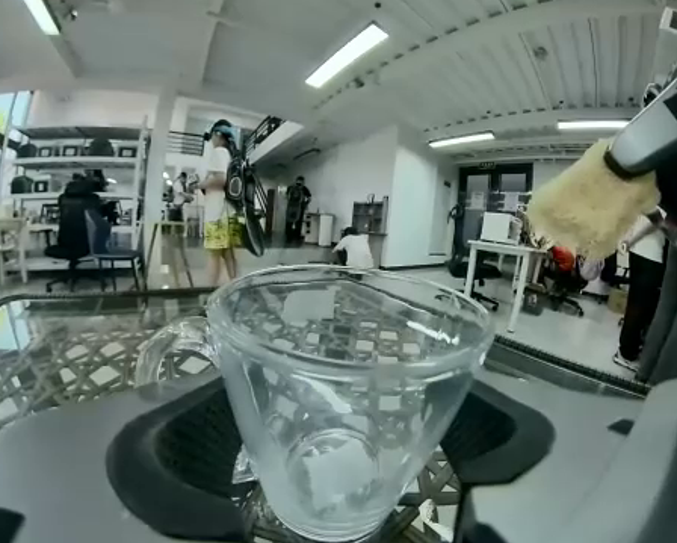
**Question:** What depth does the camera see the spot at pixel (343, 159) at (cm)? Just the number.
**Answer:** 466

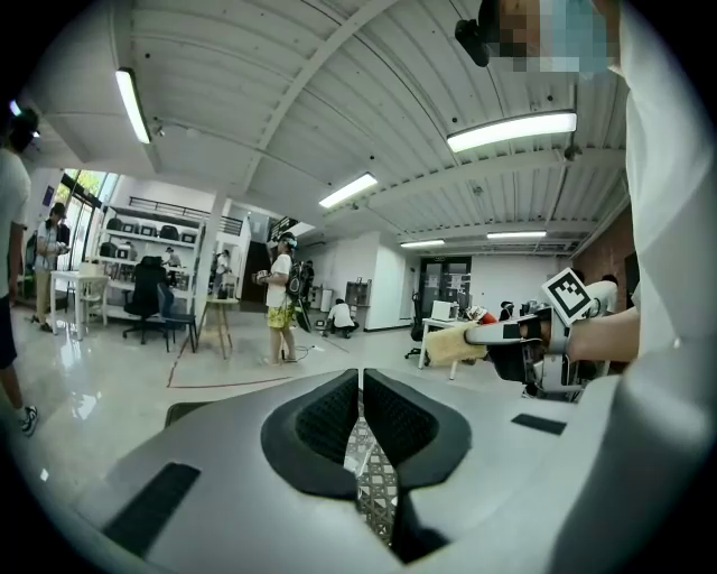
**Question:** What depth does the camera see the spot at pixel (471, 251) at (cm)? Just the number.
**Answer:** 451

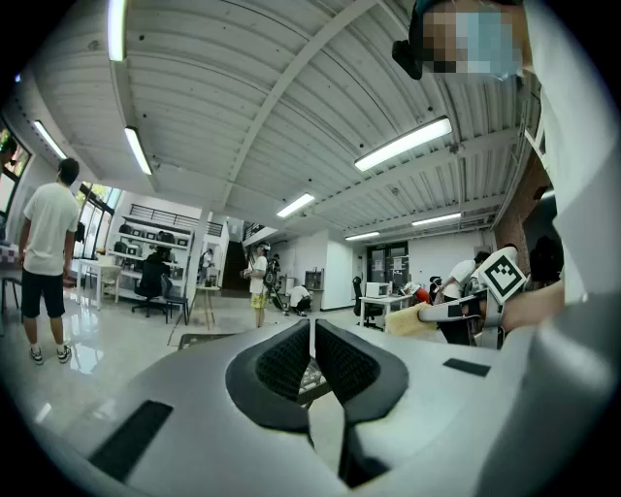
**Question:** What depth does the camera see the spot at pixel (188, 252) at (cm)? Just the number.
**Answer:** 272

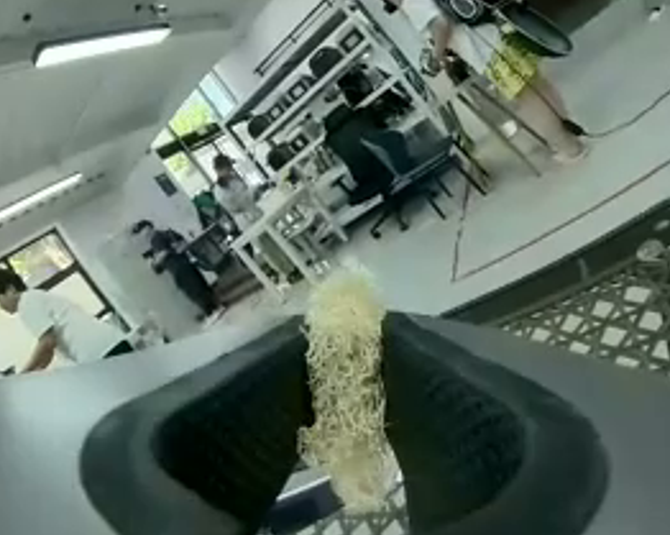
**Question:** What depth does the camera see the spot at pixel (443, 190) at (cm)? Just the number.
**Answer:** 297

